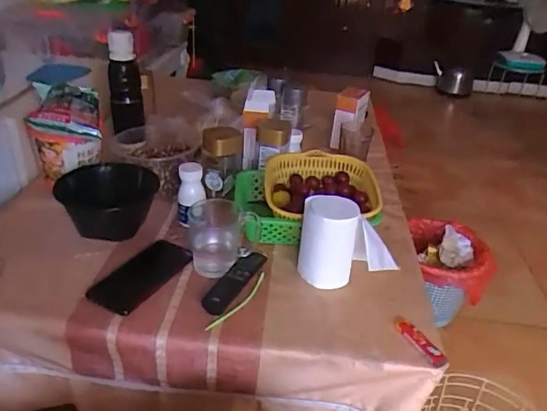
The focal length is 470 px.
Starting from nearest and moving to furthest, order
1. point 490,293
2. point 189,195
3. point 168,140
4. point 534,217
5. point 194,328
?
point 194,328 → point 189,195 → point 168,140 → point 490,293 → point 534,217

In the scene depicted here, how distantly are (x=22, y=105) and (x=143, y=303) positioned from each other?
58.2cm

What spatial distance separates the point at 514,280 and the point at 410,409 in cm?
87.9

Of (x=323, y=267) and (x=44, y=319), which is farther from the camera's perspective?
(x=323, y=267)

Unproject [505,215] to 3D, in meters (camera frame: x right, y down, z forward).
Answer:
(0.824, 0.034, 1.664)

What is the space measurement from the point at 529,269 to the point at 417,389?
0.91 m

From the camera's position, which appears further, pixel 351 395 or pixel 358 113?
pixel 358 113

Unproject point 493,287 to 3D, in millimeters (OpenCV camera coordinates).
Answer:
(629, 234, 1338)

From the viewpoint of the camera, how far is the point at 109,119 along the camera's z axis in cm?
106.6

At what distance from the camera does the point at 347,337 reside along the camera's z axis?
24.68 inches

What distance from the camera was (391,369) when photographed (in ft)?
1.97

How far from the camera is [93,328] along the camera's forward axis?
2.024 feet

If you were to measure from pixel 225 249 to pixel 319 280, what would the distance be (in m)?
0.15

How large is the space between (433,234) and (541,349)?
391 millimetres

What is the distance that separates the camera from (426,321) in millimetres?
649

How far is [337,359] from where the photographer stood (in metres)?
0.60

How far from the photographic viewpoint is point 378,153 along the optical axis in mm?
1154

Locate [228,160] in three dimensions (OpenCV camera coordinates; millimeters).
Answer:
(-87, -86, 903)

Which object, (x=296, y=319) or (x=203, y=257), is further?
(x=203, y=257)

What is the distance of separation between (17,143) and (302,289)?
0.69m

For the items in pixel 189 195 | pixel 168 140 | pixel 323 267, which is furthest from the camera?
pixel 168 140

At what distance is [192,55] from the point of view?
2214 mm

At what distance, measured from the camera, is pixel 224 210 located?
88.6 cm
